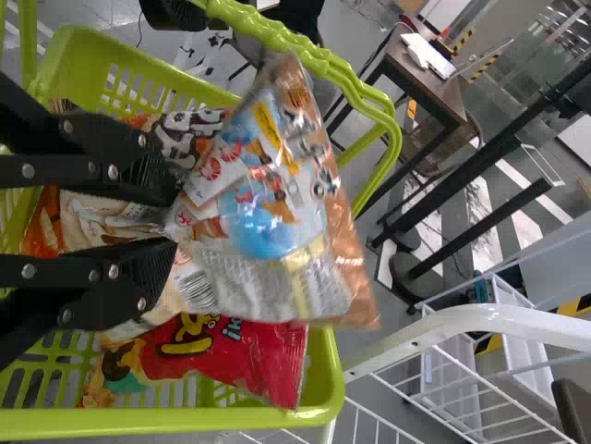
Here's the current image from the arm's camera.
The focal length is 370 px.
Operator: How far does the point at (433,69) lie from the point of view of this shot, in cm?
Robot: I'd estimate 133.2 cm.
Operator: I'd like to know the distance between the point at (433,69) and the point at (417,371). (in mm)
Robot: roughly 1333 mm
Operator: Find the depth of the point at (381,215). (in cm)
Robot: About 242.6 cm from the camera.
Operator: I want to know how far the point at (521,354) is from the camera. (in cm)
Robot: About 141.6 cm.
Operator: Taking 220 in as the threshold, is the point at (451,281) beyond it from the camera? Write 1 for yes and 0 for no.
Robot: 0
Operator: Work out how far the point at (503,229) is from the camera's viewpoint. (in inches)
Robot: Roughly 139.0 in.
